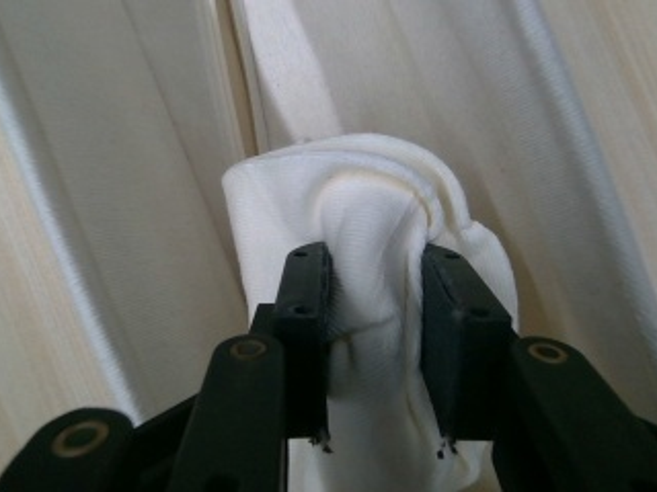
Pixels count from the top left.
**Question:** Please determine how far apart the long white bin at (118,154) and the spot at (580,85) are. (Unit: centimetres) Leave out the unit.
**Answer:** 17.1

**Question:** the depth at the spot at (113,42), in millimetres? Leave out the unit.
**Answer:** 154

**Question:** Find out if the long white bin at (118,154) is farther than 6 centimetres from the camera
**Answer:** yes

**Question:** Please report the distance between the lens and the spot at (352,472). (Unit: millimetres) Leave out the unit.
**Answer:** 98

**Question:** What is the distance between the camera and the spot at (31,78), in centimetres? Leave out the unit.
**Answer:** 9.4

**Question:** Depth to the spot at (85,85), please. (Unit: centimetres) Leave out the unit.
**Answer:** 11.7

